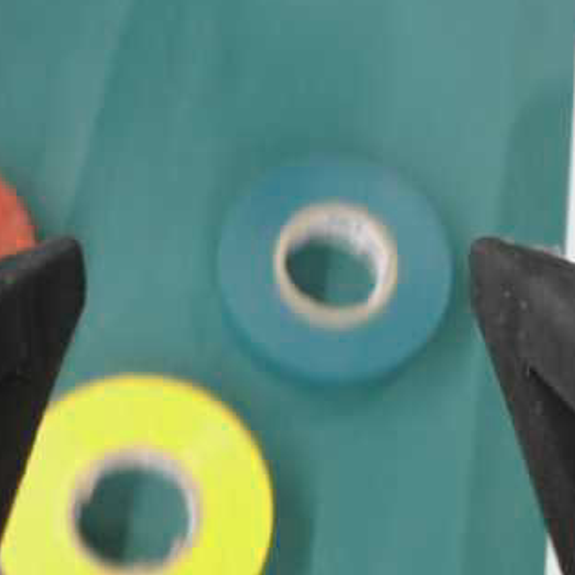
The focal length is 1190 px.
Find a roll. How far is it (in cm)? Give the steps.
Pixel: (352, 206)
Endpoints: (218, 270), (451, 270)
Size in pixels = 451 - 218 = 233 px
True size ≈ 6.9 cm
Distance from the camera = focal length * true size / size in pixels = 1190 * 6.9 / 233 = 35.2 cm
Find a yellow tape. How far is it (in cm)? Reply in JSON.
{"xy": [129, 416], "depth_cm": 32.5}
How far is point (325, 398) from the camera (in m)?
0.35
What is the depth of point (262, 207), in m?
0.35
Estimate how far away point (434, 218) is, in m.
0.36
